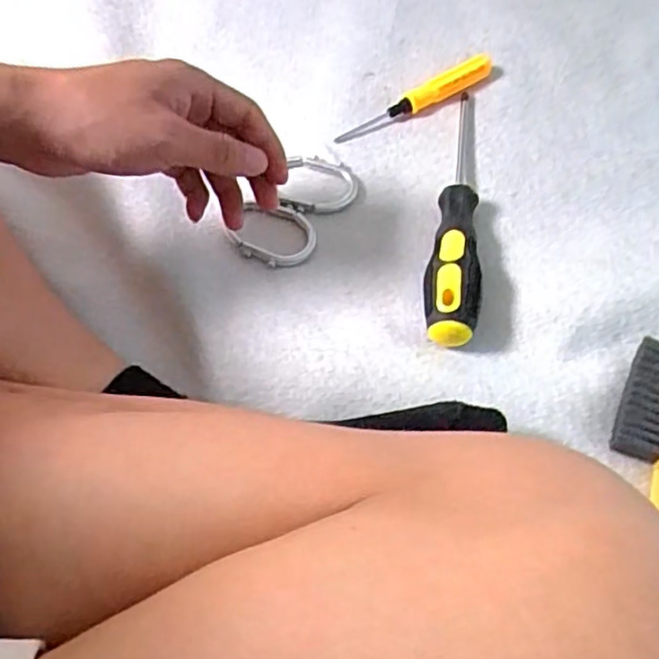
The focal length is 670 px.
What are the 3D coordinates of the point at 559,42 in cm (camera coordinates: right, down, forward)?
(17.1, -21.3, 50.0)

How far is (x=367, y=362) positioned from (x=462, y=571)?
0.744 ft

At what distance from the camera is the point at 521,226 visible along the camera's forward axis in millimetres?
428

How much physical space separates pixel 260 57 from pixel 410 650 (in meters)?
0.478

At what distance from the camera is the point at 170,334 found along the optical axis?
0.386 m

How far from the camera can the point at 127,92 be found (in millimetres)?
325

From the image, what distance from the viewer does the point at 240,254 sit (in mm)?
420

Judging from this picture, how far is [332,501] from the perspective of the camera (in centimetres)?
18.4

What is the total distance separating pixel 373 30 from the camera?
53.5 centimetres

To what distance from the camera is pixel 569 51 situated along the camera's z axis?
497 mm

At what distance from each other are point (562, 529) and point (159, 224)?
0.337m

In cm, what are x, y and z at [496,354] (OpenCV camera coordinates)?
(9.5, 1.4, 38.2)

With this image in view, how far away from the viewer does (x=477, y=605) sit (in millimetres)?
142

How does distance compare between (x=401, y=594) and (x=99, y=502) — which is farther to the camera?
(x=99, y=502)

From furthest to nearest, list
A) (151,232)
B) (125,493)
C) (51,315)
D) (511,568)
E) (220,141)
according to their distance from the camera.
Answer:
1. (151,232)
2. (51,315)
3. (220,141)
4. (125,493)
5. (511,568)

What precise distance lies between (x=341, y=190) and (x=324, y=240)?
35 millimetres

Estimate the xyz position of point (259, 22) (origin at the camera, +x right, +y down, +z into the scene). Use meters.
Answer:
(-0.054, -0.239, 0.523)

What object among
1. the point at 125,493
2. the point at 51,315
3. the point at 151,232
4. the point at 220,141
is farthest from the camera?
the point at 151,232

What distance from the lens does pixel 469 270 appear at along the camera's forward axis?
1.251 ft

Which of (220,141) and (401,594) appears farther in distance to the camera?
(220,141)

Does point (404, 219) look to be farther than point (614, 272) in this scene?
Yes

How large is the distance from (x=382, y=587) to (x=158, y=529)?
0.078 meters

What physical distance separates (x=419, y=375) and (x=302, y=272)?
105 millimetres
